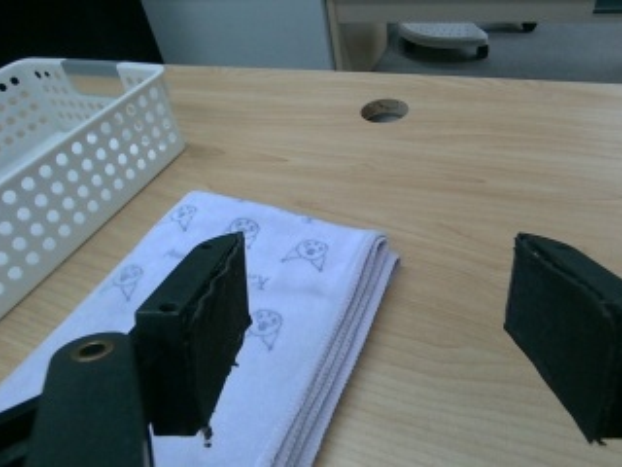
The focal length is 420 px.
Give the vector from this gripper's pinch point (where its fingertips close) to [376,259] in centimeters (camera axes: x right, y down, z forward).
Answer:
(2.4, 0.8, 14.9)

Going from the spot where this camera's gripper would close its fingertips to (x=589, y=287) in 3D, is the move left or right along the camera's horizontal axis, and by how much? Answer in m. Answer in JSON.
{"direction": "right", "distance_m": 0.032}

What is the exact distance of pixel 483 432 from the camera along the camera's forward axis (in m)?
0.196

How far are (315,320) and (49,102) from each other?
1.438ft

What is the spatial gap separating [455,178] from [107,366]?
315mm

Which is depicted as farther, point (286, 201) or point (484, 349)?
point (286, 201)

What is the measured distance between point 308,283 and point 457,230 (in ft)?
0.386

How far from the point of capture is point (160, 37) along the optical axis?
1483 mm

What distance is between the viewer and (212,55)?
4.969ft

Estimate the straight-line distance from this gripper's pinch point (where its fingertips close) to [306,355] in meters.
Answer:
0.120

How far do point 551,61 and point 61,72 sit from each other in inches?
66.99

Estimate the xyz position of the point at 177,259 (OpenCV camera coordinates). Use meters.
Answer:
(-0.086, 0.017, 0.282)

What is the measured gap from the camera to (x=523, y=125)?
0.369 m

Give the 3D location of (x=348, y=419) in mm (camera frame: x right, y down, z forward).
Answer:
(20, 95, 214)

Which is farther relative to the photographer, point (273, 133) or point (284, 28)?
point (284, 28)

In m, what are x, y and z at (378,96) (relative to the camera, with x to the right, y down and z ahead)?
(0.073, -0.148, 0.453)

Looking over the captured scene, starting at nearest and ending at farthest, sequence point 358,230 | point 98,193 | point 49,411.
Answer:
point 49,411 < point 358,230 < point 98,193

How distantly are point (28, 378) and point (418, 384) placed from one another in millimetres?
216

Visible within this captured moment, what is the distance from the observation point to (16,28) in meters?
1.068

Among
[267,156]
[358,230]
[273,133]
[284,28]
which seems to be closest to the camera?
[358,230]

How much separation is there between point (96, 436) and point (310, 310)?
189 mm

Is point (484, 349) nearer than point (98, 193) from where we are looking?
Yes

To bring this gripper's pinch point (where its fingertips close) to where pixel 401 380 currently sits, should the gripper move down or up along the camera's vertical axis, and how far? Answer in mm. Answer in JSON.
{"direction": "down", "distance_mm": 70}

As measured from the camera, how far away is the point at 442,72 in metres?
1.651

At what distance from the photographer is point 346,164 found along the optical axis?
1.223 feet

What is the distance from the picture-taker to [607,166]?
312 mm

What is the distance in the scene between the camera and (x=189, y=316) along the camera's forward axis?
71 millimetres
